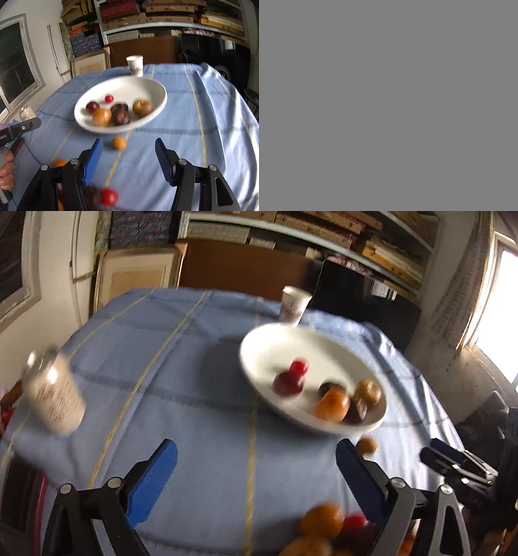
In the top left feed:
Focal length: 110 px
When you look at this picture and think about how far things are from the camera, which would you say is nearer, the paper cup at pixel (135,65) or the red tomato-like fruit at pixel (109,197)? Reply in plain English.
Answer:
It's the red tomato-like fruit.
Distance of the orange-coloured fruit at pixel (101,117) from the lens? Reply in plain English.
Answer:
Estimated at 22.0 cm.
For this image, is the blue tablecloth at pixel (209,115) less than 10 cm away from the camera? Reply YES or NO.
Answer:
NO
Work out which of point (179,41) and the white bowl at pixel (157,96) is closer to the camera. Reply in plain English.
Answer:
Closer: the white bowl at pixel (157,96)
